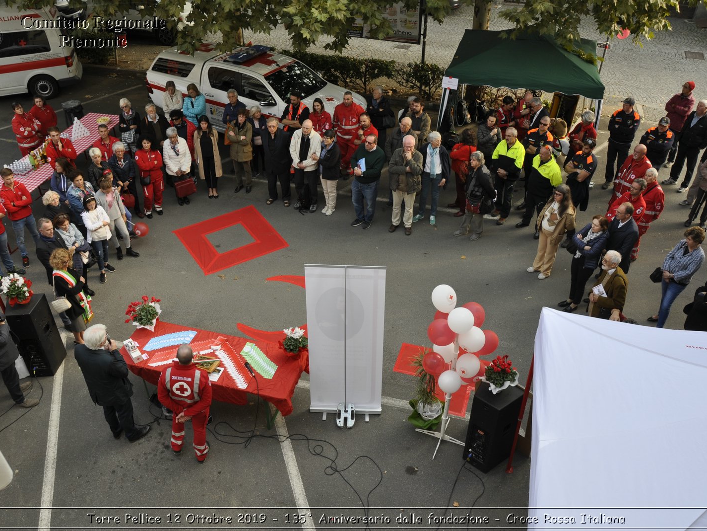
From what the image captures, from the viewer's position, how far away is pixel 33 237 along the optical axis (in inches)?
379

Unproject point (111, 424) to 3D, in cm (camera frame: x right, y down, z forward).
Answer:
(-260, 171, 643)

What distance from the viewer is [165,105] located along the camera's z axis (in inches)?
480

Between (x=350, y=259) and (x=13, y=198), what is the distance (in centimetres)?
511

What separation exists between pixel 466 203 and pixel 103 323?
5945 millimetres

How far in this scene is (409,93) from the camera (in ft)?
50.4

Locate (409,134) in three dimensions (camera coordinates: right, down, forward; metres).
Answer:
(0.92, -2.17, 9.89)

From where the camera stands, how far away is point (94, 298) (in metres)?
8.75

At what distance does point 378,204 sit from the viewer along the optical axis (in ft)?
36.6

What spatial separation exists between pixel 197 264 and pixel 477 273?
14.5 feet

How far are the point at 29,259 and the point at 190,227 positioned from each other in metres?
2.56

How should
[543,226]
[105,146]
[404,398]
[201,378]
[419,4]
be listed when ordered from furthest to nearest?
[419,4] → [105,146] → [543,226] → [404,398] → [201,378]

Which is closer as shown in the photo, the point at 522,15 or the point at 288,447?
the point at 288,447

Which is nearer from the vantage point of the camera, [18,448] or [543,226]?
[18,448]

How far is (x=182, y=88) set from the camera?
1279 cm

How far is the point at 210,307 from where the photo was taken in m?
8.54

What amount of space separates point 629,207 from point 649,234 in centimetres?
288

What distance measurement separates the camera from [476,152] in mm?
9396

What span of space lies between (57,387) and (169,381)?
249 cm

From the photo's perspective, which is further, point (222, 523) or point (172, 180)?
point (172, 180)

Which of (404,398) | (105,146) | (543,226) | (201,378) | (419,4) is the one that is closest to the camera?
(201,378)

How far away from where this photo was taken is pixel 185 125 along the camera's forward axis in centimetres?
1090

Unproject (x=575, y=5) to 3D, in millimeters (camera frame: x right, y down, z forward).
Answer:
(3855, -4499, 10315)
